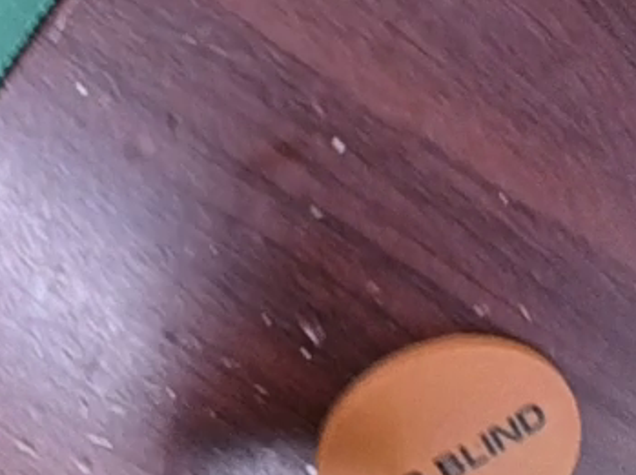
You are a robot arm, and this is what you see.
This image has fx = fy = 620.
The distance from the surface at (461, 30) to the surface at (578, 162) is 29 mm.
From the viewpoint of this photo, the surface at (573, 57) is 89 mm away.
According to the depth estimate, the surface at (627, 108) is 92 mm from the camera.
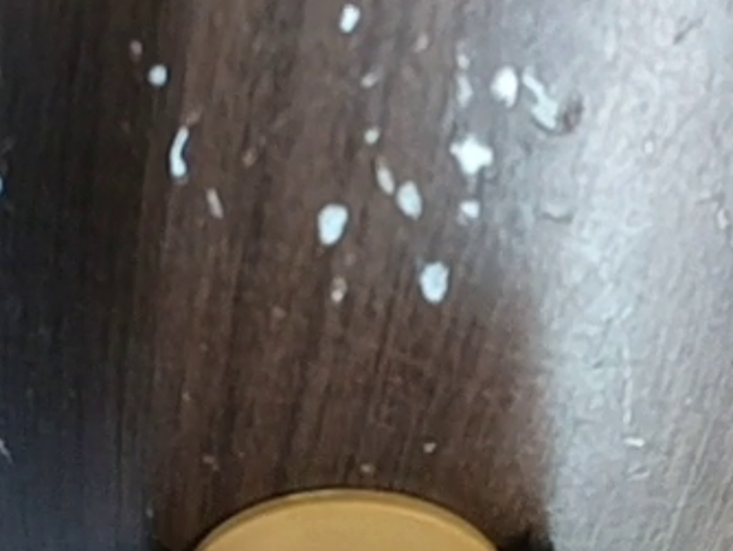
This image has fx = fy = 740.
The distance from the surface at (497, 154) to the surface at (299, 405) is 38 mm.
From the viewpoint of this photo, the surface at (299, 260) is 82 mm away.
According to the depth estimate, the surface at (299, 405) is 88 mm from the camera.
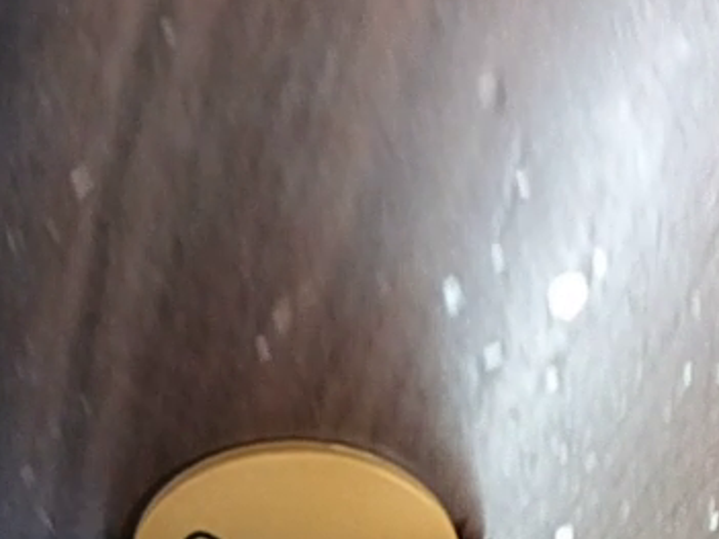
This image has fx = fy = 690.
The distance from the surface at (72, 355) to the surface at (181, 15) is 45 mm.
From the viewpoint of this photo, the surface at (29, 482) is 88 mm away.
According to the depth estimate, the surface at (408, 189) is 81 mm from the camera.
